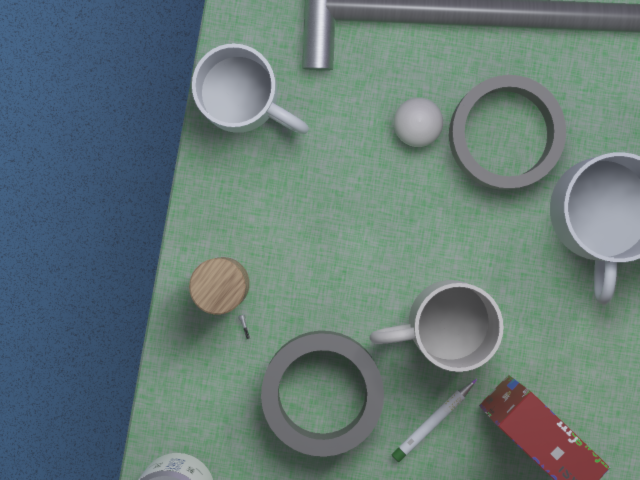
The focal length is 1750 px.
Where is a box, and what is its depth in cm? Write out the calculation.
Position in the image: (541, 433)
Edges: (527, 454), (560, 420)
Size in pixels = sqrt((560 - 527)^2 + (454 - 420)^2) = 47 px
True size: about 3.7 cm
Depth = focal length * true size / size in pixels = 1750 * 3.7 / 47 = 137.8 cm
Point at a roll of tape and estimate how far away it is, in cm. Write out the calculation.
Position in the image: (548, 114)
Edges: (449, 132), (565, 132)
Size in pixels = 565 - 449 = 116 px
True size: about 9.8 cm
Depth = focal length * true size / size in pixels = 1750 * 9.8 / 116 = 147.8 cm
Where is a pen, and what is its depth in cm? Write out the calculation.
Position in the image: (432, 422)
Edges: (394, 458), (476, 379)
Size in pixels = sqrt((476 - 394)^2 + (458 - 379)^2) = 114 px
True size: about 9.9 cm
Depth = focal length * true size / size in pixels = 1750 * 9.9 / 114 = 152.0 cm
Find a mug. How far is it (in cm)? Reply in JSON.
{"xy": [450, 326], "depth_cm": 152.8}
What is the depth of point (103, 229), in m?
2.25
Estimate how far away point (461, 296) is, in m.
1.53
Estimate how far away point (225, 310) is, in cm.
144.3
